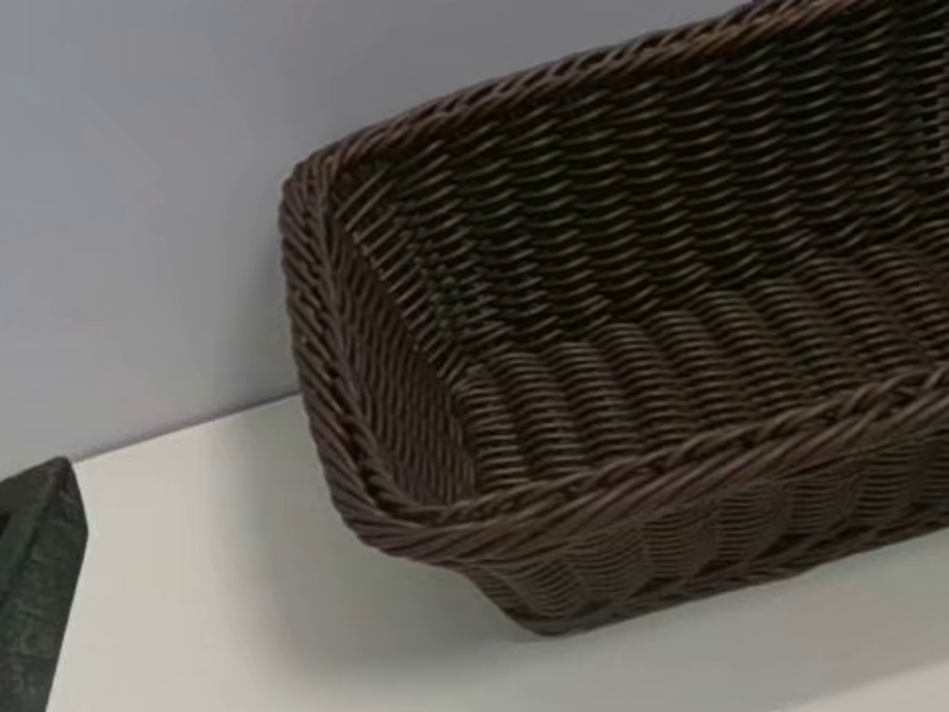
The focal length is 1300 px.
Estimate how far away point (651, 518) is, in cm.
33.9
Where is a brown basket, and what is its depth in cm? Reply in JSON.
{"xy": [785, 277], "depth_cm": 49.9}
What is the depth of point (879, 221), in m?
0.496
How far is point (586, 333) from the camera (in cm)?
50.5
